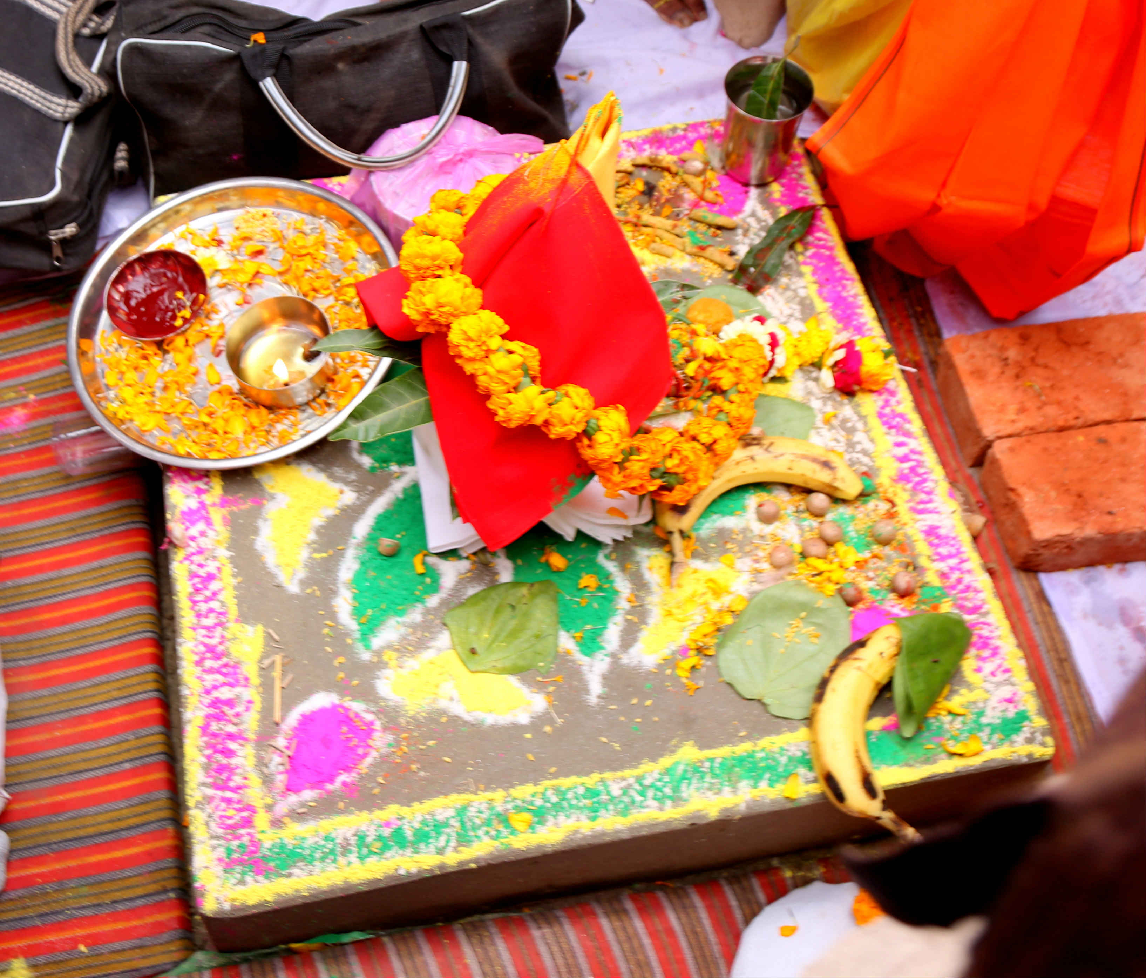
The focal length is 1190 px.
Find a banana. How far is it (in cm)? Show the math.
Pixel: (849, 728)
Edges: (854, 643), (856, 815)
Span in pixels = √((856 - 854)² + (815 - 643)²) = 172 px
True span ≈ 13.3 cm
Depth = focal length · true span / span in pixels = 1190 · 13.3 / 172 = 92.0 cm
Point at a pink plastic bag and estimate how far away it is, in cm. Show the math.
Pixel: (432, 169)
Edges: (354, 201), (535, 136)
Span in pixels = √((535 - 354)² + (201 - 136)²) = 192 px
True span ≈ 18.4 cm
Depth = focal length · true span / span in pixels = 1190 · 18.4 / 192 = 114.0 cm
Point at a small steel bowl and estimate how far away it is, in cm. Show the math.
Pixel: (279, 321)
Edges: (273, 296), (285, 406)
Span in pixels = √((285 - 273)² + (406 - 296)²) = 111 px
True span ≈ 9.9 cm
Depth = focal length · true span / span in pixels = 1190 · 9.9 / 111 = 106.1 cm
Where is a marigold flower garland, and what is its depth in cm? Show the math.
Pixel: (571, 405)
Edges: (399, 264), (729, 453)
Span in pixels = √((729 - 399)² + (453 - 264)²) = 380 px
True span ≈ 27.0 cm
Depth = focal length · true span / span in pixels = 1190 · 27.0 / 380 = 84.6 cm
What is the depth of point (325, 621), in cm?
99.0
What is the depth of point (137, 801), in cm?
101.6
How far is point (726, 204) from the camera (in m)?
1.203
